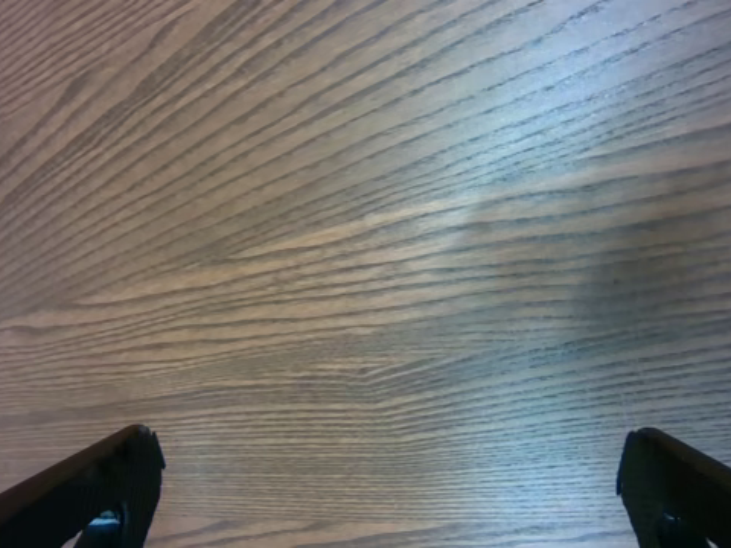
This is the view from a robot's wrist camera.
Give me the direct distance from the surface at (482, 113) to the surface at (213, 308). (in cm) I'd say 18.0cm.
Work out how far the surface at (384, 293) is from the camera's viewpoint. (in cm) About 23.8cm from the camera.
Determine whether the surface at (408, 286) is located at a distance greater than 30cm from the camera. no
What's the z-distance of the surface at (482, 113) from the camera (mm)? Somewhere near 200mm.
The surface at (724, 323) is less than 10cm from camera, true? no
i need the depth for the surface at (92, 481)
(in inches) It's roughly 3.0in from the lens.
